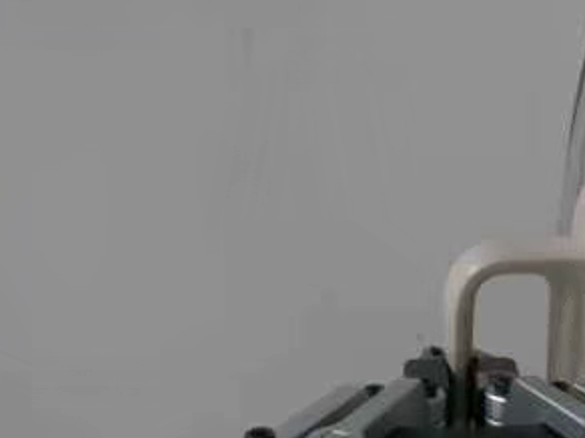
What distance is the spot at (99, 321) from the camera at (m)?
0.566 metres
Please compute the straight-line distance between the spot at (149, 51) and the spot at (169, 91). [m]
0.034 metres
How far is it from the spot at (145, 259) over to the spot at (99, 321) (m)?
0.064 metres
